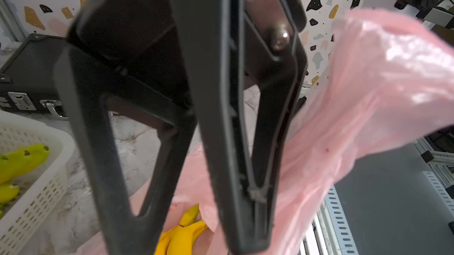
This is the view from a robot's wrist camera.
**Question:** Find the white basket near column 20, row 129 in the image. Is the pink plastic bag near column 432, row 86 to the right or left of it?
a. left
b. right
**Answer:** b

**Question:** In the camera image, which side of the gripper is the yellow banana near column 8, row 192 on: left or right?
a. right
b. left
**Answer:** b

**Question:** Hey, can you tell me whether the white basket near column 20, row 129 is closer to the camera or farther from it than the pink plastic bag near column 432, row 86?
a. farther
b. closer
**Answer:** a

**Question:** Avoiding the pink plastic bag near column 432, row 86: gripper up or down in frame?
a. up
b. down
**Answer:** b

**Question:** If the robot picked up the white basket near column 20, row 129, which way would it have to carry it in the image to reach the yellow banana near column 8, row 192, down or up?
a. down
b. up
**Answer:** a

